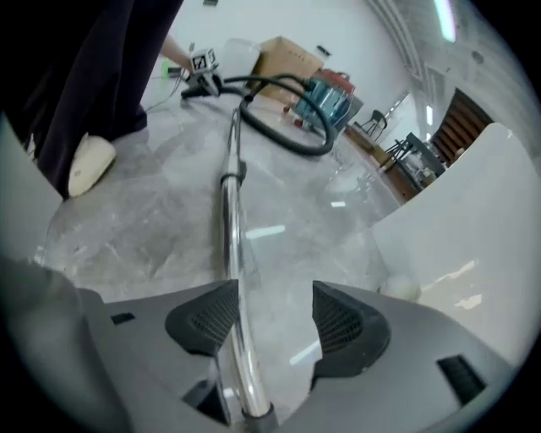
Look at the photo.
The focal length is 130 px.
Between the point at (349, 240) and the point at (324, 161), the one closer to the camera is the point at (349, 240).
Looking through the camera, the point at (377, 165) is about 76.4 inches away.
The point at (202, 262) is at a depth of 6.3 inches.
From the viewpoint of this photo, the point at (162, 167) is 8.0 inches away.
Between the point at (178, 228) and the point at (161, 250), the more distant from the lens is the point at (178, 228).
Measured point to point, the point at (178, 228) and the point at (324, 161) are 23.4 inches apart.
